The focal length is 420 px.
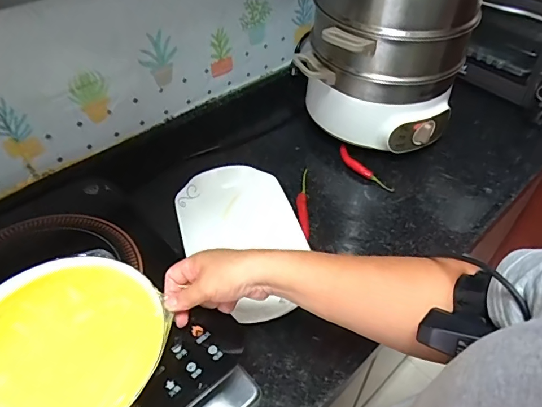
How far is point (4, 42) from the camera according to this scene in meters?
0.57

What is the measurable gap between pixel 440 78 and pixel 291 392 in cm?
54.6

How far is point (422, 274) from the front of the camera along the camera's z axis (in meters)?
0.38

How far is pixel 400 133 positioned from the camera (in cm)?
74.4

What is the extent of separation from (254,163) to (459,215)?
1.250 ft

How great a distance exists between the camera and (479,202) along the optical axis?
29.09 inches

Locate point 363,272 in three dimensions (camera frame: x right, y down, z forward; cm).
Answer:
(8.9, 6.6, 40.0)

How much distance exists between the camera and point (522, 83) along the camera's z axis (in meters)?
0.88

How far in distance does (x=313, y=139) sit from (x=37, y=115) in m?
0.47

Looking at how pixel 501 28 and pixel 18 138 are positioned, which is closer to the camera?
pixel 18 138

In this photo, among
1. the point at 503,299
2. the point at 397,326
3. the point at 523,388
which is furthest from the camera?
the point at 397,326

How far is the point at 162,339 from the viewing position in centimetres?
43.6

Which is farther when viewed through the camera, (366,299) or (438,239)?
(438,239)

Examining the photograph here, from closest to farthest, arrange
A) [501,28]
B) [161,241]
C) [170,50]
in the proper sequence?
[161,241]
[170,50]
[501,28]

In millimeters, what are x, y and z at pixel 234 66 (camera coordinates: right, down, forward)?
(-72, -274, 861)

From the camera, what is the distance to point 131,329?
44.1cm

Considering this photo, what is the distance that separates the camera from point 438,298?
0.36 meters

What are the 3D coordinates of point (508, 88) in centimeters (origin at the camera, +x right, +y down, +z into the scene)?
(52.4, -25.4, 89.7)

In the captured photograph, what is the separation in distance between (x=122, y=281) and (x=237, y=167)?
0.32 metres

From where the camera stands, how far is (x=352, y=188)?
76.6 centimetres

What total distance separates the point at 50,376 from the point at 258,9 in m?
0.70

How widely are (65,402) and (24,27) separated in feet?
1.51

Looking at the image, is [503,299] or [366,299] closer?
[503,299]
